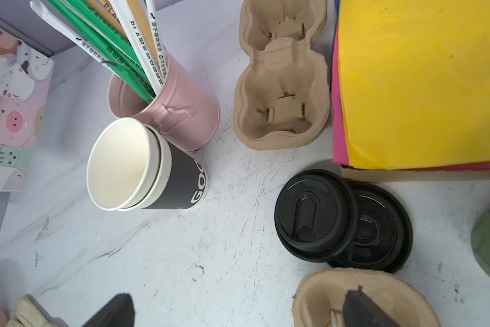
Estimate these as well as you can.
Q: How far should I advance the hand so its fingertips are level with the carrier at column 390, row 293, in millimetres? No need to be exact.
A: Around 71 millimeters.
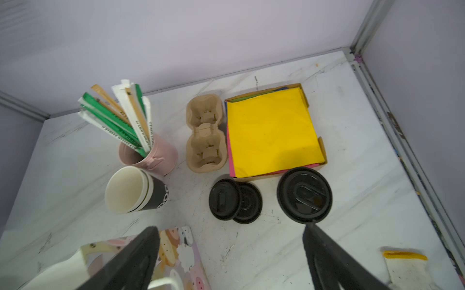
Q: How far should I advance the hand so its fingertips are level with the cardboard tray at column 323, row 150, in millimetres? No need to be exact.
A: Around 251 millimeters.
